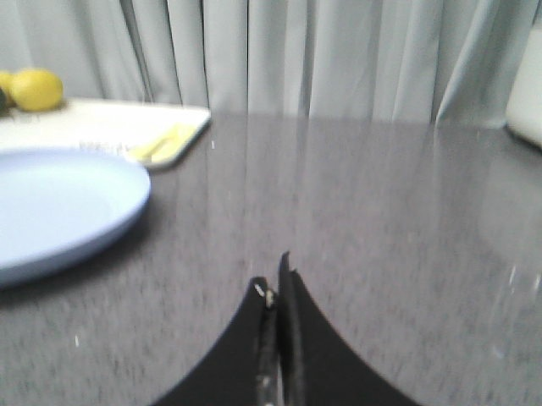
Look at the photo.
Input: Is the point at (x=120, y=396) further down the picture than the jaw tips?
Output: Yes.
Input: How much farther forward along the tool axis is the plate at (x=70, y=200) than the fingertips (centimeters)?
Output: For the fingertips to be even with the plate at (x=70, y=200), the arm must advance 27.1 cm.
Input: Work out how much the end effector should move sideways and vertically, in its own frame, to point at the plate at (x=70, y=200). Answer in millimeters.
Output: The alignment correction needed for the plate at (x=70, y=200) in the gripper frame is 192 mm left and 76 mm down.
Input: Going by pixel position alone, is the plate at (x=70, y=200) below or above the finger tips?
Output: In the image, the plate at (x=70, y=200) is above the finger tips.
